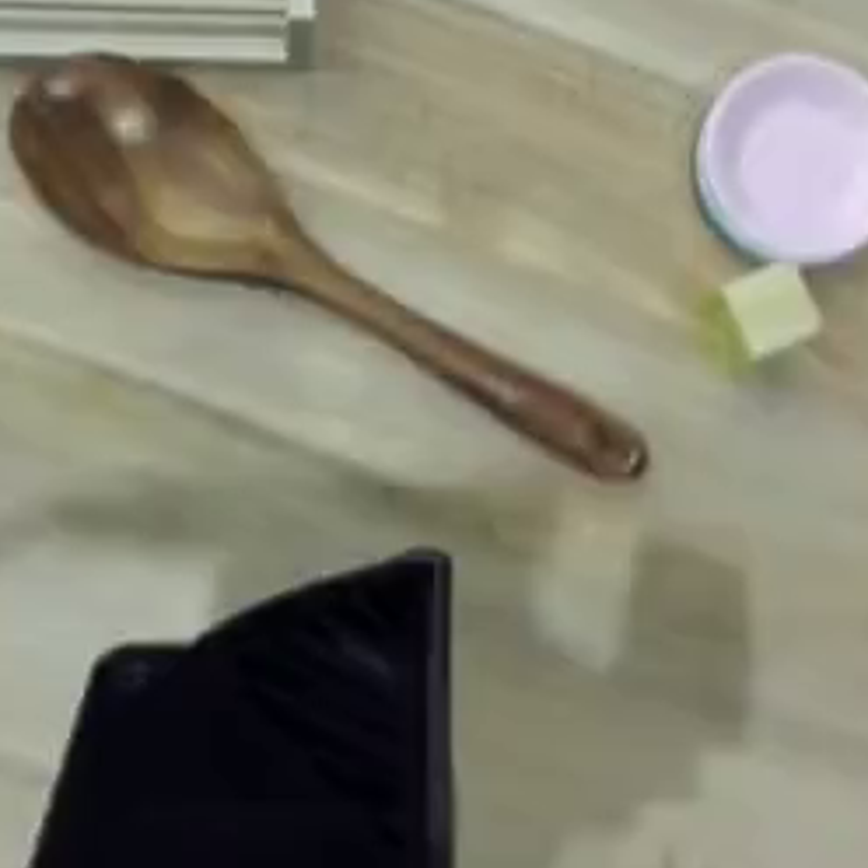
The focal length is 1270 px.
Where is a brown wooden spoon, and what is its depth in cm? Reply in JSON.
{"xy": [138, 162], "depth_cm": 45.3}
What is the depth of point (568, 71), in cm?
50.1
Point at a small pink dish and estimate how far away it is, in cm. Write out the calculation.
Pixel: (799, 148)
Edge pixels: (801, 57), (801, 264)
Size in the image = 264 - 57 = 207 px
Real size: about 8.3 cm
Depth = focal length * real size / size in the image = 1270 * 8.3 / 207 = 50.9 cm
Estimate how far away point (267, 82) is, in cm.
48.4
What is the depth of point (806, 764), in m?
0.48
